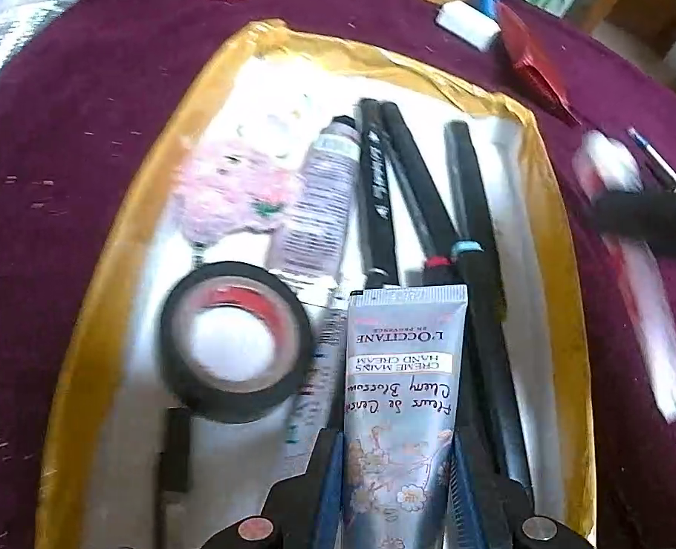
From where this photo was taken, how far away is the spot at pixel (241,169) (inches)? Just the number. 8
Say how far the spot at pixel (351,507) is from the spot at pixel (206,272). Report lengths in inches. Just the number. 4
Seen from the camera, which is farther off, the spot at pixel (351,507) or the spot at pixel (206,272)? spot at pixel (206,272)
